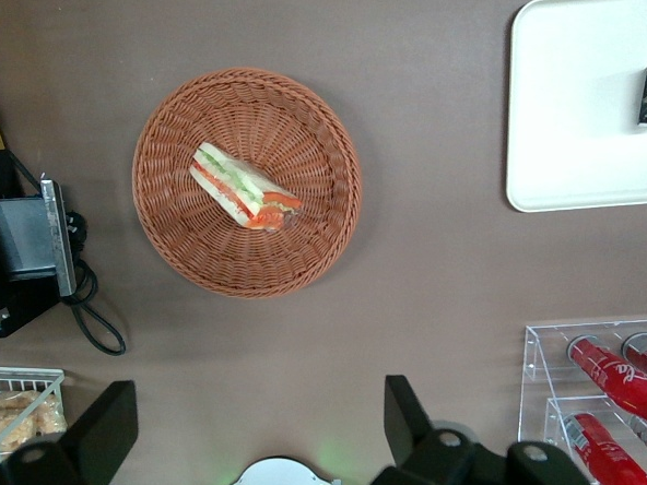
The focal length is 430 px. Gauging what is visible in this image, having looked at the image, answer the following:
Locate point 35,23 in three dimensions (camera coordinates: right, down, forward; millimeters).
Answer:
(-372, -283, 540)

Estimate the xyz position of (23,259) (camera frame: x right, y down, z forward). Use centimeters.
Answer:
(-40.9, 2.3, 57.0)

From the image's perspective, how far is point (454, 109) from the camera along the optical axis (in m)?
0.559

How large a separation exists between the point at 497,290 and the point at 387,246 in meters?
0.180

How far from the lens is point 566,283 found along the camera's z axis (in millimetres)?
625

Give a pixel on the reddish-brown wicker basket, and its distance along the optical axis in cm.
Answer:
(246, 260), 60.7 cm

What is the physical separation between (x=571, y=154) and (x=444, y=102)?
7.38 inches

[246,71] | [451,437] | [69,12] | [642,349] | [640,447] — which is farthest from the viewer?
[640,447]

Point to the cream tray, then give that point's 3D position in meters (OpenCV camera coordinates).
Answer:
[586, 104], at (0.343, -0.180, 0.552)

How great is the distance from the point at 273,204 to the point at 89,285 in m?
0.350

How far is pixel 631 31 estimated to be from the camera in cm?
52.6

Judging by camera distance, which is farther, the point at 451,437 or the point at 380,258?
the point at 380,258

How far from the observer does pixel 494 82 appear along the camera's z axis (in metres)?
0.548

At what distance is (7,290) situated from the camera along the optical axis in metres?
0.554

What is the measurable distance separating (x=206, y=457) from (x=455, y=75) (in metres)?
0.720

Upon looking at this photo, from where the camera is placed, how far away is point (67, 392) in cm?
69.8

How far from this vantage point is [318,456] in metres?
0.723

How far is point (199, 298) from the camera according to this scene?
646 millimetres

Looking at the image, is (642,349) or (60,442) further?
(642,349)
